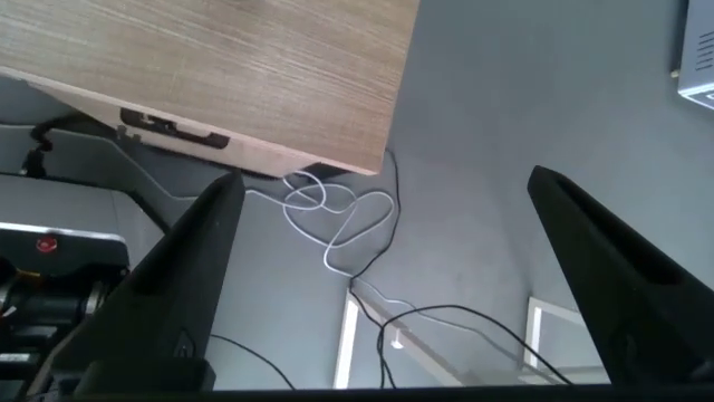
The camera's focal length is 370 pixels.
Which is nearer to the camera, would you say: the spot at pixel column 591, row 149 or the spot at pixel column 85, row 162?
the spot at pixel column 85, row 162
Is the spot at pixel column 47, row 60 in excess of 15 centimeters from the lens?
yes
What depth does the camera see the spot at pixel column 611, row 60 at? I need it in centimetres.
about 147.1 centimeters
